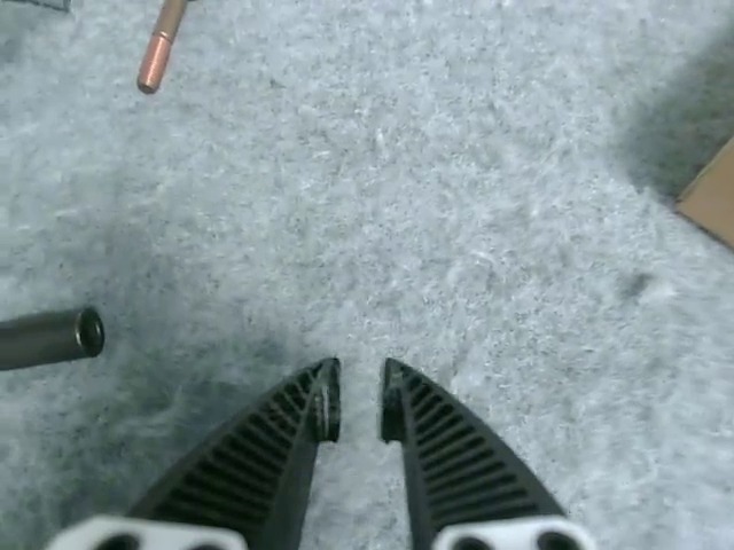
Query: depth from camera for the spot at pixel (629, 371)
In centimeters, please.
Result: The camera is 18.3 cm from the spot at pixel (629, 371).
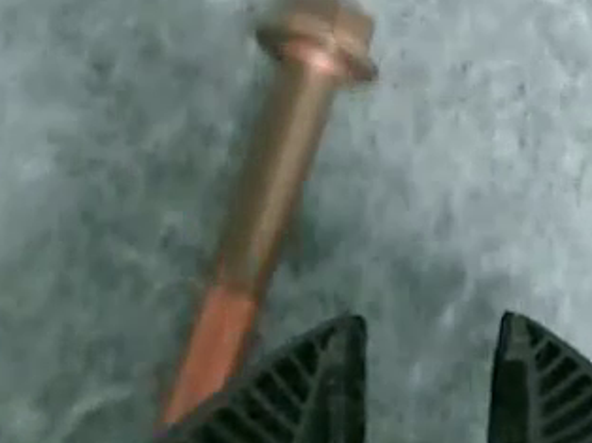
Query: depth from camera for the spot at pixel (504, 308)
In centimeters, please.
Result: The camera is 13.1 cm from the spot at pixel (504, 308).
